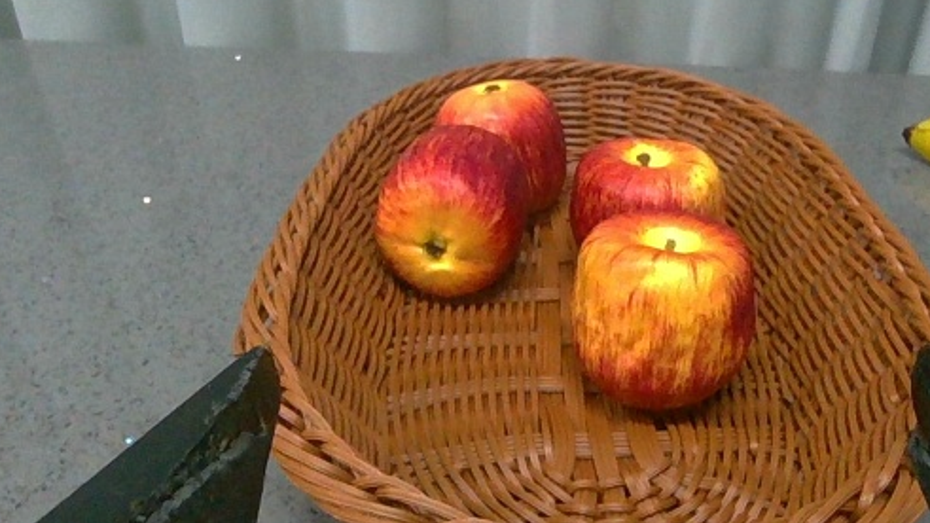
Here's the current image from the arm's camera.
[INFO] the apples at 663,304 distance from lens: 0.25 m.
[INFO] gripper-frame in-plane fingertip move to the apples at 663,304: Right by 0.04 m and down by 0.09 m.
